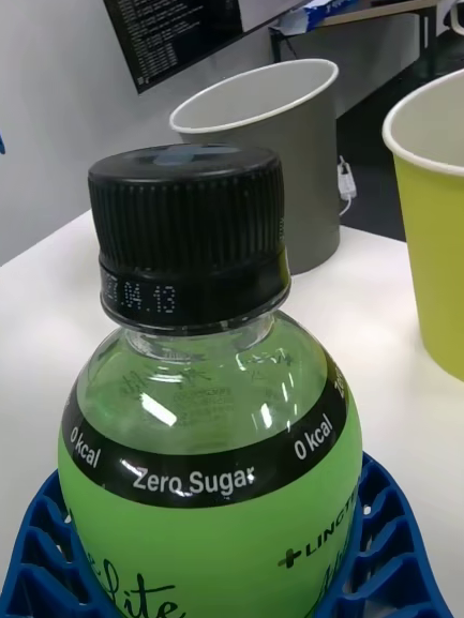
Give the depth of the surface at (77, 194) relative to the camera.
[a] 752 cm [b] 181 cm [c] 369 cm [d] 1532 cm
b
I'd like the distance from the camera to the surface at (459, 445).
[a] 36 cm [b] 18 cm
a
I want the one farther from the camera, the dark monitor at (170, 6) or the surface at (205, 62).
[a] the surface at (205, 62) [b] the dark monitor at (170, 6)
a
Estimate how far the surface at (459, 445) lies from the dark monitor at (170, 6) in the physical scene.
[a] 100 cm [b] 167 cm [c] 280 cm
b
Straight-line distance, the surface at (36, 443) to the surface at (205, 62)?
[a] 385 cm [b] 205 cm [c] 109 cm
b
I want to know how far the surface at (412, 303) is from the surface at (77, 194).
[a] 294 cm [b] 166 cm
b
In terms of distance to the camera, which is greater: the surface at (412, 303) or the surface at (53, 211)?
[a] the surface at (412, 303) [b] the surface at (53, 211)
b
